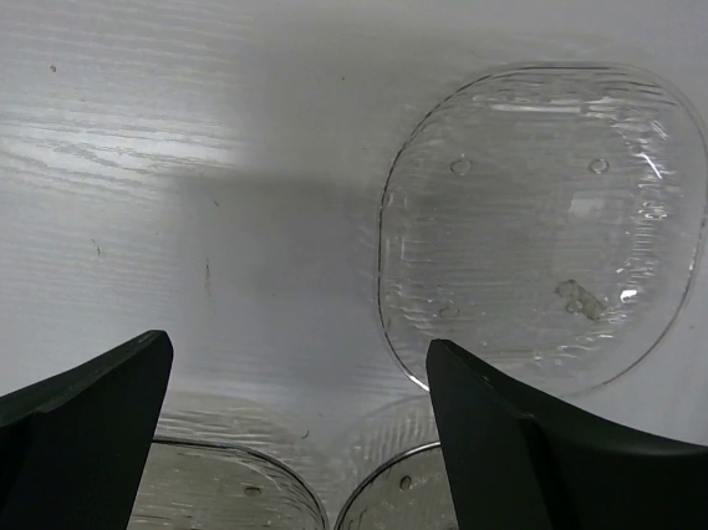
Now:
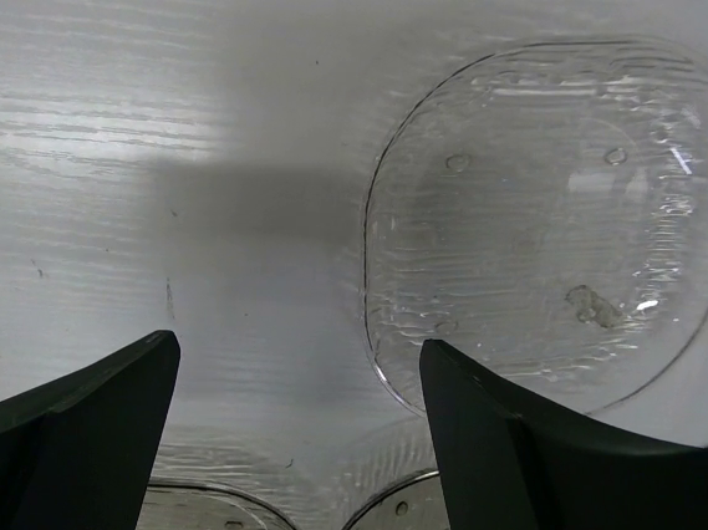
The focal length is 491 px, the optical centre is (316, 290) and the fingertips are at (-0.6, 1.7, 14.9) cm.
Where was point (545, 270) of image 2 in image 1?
[537, 265]
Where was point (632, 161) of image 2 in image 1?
[613, 170]
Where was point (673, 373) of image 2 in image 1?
[650, 361]
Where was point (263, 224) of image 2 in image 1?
[291, 216]
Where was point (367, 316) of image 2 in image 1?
[380, 300]
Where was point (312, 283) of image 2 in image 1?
[332, 269]
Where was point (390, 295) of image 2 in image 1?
[399, 282]
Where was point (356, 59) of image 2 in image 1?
[375, 76]
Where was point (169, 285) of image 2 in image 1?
[208, 265]
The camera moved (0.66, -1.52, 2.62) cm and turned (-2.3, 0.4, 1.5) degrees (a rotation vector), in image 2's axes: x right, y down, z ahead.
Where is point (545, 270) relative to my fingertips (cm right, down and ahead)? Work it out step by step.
Match in image 1: (537, 265)
Lens distortion: small
With the camera's turn undone = (537, 265) rotated by (2.3, -0.4, -1.5) degrees = (533, 240)
Parallax in y = 240 - 270 = -30 px
Pixels from centre = 240 - 290 = -50 px
Depth = (focal length · move down - pixels from centre · move ahead) / parallax = (491 · (-1.52) - (-50) · 2.62) / (-30) = (-746.32 - (-131)) / (-30) = -615.32 / (-30) = 20.5 cm
Right of the camera = (x - centre x) · depth / focal length = (545 - 316) · 20.5 / 491 = 9.6 cm
Down from the camera = (y - centre y) · depth / focal length = (270 - 290) · 20.5 / 491 = -0.8 cm
Offset = (right, down, depth) - fingertips = (9.6, -0.8, 20.5) - (-0.6, 1.7, 14.9) = (10.2, -2.5, 5.6) cm
Between the fingers? no
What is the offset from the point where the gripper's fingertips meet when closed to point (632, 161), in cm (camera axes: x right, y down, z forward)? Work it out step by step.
Match in image 1: (613, 170)
Lens distortion: small
With the camera's turn undone = (613, 170) rotated by (2.3, -0.4, -1.5) degrees = (608, 142)
Parallax in x = 608 - 632 = -24 px
Pixels from centre = 608 - 316 = 292 px
Depth = (focal length · move right - pixels from centre · move ahead) / parallax = (491 · 0.66 - 292 · 2.62) / (-24) = (324.06 - 765.04) / (-24) = -440.98 / (-24) = 18.4 cm
Right of the camera ≈ 12.0 cm
Down from the camera ≈ -4.9 cm
Offset = (right, down, depth) - fingertips = (12.0, -4.9, 18.4) - (-0.6, 1.7, 14.9) = (12.6, -6.6, 3.5) cm
Between the fingers? no
